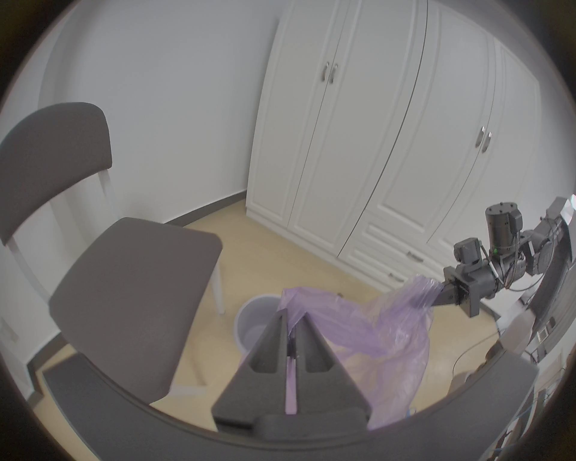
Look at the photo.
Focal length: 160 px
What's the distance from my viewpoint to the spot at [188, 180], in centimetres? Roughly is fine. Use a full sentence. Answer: The camera sees the spot at [188, 180] at a depth of 87 centimetres.
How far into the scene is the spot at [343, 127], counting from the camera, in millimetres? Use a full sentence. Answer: The distance between the lens and the spot at [343, 127] is 652 millimetres.
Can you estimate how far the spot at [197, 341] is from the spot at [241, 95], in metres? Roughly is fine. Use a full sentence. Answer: The spot at [241, 95] and the spot at [197, 341] are 1.42 metres apart.
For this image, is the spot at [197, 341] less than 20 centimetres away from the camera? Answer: no
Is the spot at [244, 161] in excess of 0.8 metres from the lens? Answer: yes
